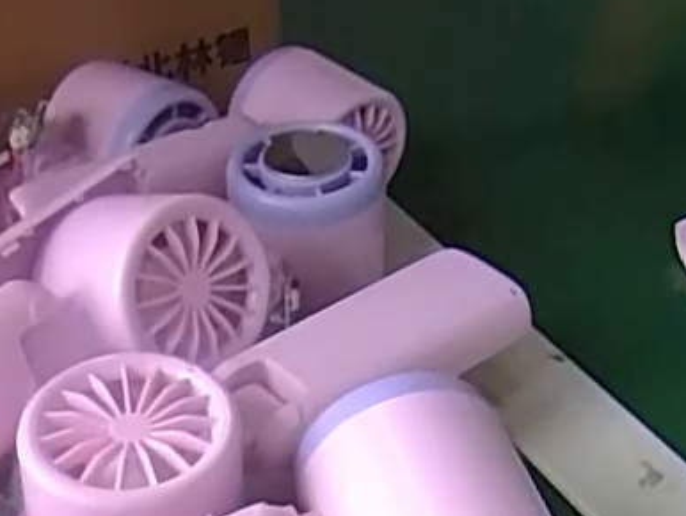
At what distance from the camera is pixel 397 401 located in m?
0.270

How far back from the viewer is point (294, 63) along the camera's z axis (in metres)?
0.441

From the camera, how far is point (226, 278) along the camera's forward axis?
32.3cm

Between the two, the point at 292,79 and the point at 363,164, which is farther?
the point at 292,79

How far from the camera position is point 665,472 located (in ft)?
1.109

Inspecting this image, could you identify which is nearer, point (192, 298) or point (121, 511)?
point (121, 511)

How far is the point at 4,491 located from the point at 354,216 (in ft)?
0.487

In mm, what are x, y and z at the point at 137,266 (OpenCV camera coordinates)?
(-57, 2, 302)

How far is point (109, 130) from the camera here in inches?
16.77

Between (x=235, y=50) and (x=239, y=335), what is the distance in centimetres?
21.4

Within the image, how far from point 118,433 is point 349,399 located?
5.8 cm

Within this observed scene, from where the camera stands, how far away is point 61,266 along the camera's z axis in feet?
1.087

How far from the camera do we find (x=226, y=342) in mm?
327

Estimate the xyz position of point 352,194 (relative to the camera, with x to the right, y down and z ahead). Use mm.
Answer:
(3, -21, 373)

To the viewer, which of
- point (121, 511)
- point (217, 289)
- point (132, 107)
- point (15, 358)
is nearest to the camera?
point (121, 511)

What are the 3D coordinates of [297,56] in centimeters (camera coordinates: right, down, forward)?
(-1.8, -8.2, 44.5)

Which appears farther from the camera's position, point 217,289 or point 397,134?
point 397,134

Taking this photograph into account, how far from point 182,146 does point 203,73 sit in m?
0.120

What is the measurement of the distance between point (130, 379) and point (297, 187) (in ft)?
0.371

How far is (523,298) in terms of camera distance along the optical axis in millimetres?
345

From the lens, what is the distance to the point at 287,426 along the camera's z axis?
291 mm

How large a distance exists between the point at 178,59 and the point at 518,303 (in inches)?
8.69

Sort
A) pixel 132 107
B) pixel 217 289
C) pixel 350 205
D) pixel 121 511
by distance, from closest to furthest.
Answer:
pixel 121 511, pixel 217 289, pixel 350 205, pixel 132 107
